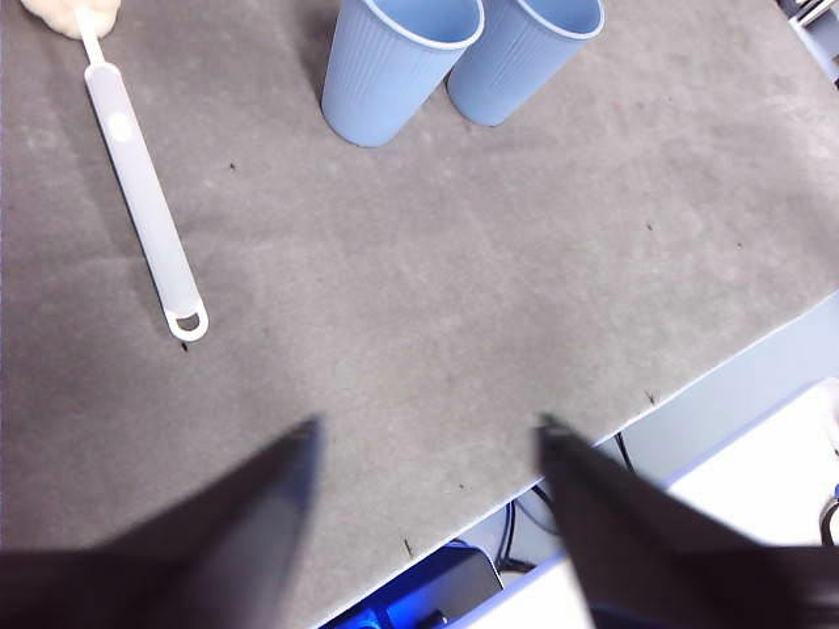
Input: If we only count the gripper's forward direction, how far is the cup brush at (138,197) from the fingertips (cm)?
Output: 20.5 centimeters or so.
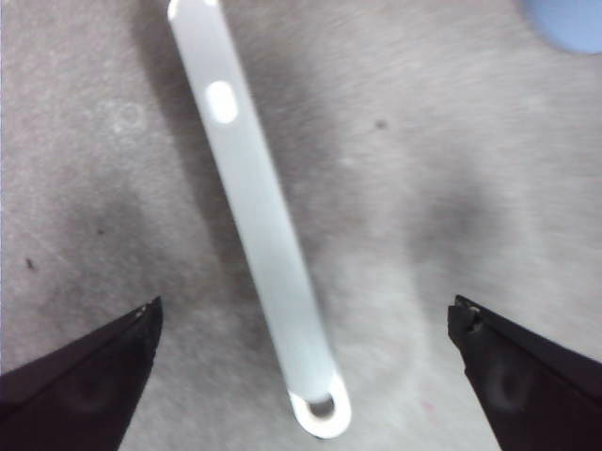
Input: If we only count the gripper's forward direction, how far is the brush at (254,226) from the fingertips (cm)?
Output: 3.0 centimeters or so.
